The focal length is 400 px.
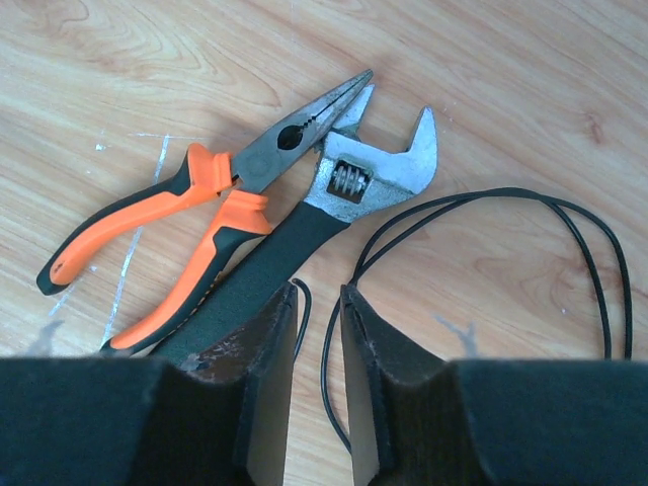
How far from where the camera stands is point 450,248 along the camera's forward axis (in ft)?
0.598

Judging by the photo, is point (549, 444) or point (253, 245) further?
point (253, 245)

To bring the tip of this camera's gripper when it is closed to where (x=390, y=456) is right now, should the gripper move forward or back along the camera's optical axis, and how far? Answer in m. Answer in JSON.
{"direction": "back", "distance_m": 0.087}

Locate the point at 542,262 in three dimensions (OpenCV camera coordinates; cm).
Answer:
(10.5, 1.1, 18.5)

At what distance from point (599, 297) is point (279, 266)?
15.3 cm

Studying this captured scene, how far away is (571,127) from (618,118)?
0.023 metres

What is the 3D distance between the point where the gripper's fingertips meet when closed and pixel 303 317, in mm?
35

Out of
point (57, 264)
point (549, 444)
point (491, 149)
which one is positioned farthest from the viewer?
point (491, 149)

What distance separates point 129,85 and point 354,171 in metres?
0.104

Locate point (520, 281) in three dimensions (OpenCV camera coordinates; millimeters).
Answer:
(95, 20, 186)

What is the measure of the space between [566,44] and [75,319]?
0.836 feet

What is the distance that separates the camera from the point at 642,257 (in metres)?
0.188

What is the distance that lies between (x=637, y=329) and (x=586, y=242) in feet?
0.170

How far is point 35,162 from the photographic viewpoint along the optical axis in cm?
16.9

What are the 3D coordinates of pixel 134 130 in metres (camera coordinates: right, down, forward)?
(-0.081, -0.048, 0.170)

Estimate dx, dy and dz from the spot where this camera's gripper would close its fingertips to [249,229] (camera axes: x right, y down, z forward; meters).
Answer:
(-0.021, -0.024, 0.004)

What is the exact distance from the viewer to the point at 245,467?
68 mm

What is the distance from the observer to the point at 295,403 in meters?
0.185

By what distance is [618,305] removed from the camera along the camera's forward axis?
189 millimetres

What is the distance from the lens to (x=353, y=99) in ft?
0.539

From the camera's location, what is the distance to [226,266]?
17.4 centimetres

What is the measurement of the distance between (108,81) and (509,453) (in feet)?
0.635

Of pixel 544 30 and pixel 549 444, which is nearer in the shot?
pixel 549 444

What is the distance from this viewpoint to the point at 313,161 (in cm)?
17.4

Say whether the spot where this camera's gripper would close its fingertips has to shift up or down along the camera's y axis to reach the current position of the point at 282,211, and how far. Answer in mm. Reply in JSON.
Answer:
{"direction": "up", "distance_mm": 33}

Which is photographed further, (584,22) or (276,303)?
(584,22)

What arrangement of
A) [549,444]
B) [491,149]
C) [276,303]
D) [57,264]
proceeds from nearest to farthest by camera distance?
[549,444], [276,303], [57,264], [491,149]
